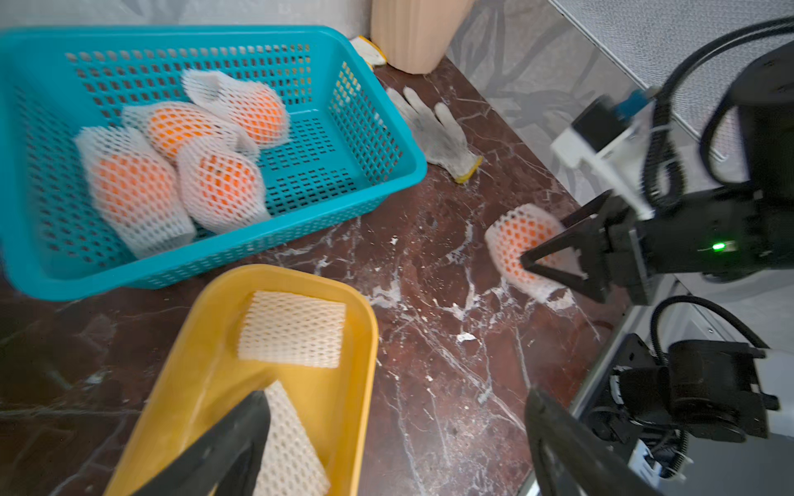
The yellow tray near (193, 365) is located 0.235m from the end effector's fingertips.
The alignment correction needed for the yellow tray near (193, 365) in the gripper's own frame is 0.176m to the left and 0.108m down.
